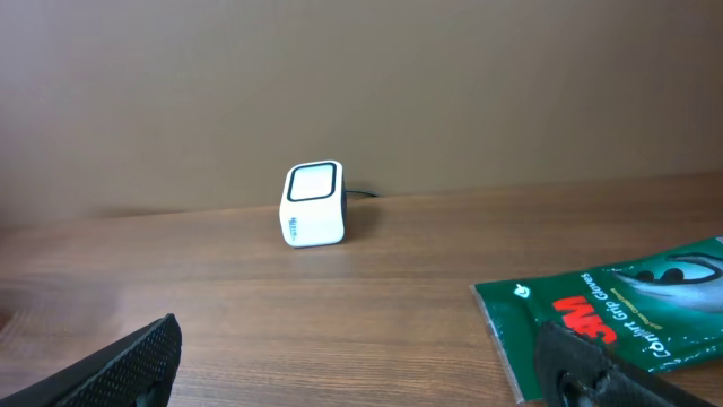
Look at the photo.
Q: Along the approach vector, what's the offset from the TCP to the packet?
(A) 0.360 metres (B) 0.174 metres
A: (B)
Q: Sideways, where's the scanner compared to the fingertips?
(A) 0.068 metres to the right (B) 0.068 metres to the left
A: (B)
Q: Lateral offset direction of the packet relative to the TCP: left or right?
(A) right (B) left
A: (A)
